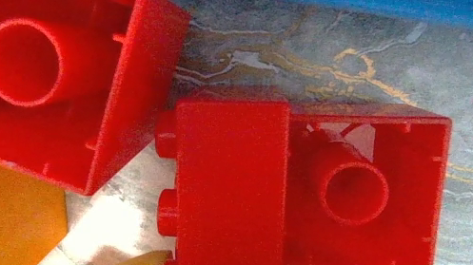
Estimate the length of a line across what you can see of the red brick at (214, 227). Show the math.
True span ~ 1.8 cm
Opposite edges: (176, 226), (282, 231)
Apparent span = sqrt((282 - 176)**2 + (231 - 226)**2) = 106 px
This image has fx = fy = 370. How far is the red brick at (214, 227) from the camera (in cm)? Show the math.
Distance = focal length * true span / apparent span = 370 * 1.8 / 106 = 6.3 cm
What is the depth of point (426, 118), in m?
0.06
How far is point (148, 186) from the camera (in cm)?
10.0
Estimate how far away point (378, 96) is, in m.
0.09
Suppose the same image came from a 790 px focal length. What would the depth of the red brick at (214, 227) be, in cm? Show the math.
Distance = focal length * true span / apparent span = 790 * 1.8 / 106 = 13.4 cm
